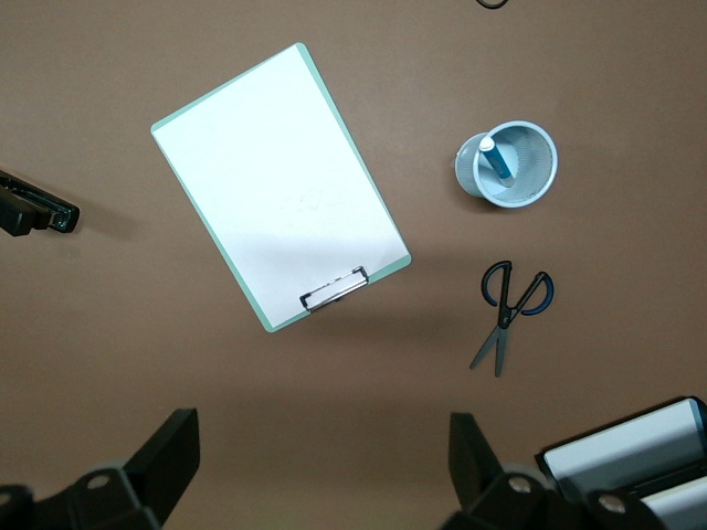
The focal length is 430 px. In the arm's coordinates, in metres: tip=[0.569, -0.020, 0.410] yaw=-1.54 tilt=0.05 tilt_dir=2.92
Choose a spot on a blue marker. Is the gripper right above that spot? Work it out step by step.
Blue marker: pixel (497, 162)
Where the gripper would land: (348, 261)
Offset right in the image ≈ 0.167 m
Offset up in the image ≈ 0.121 m
Image right, in the arm's axes = (cos(yaw), sin(yaw)) = (cos(-1.54), sin(-1.54)) = (0.031, -1.000)
Image up, in the arm's axes = (-sin(yaw), cos(yaw)) = (1.000, 0.031)
Move = offset right × image right + offset up × image up = 0.167 × (0.031, -1.000) + 0.121 × (1.000, 0.031) = (0.126, -0.163) m
Target = tip + move = (0.569, -0.020) + (0.126, -0.163) = (0.695, -0.183) m
Length of the move = √(0.126² + (-0.163)²) = 0.206 m
Lined up (within 0.02 m)? 0.206 ≥ 0.02, so no
